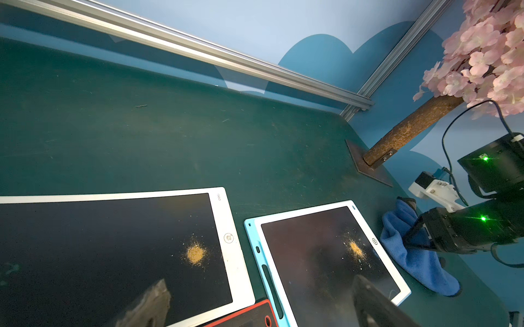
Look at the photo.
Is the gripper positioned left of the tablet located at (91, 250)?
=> no
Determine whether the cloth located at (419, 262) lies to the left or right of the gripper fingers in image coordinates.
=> right
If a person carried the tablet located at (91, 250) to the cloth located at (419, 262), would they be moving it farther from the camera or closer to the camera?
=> farther
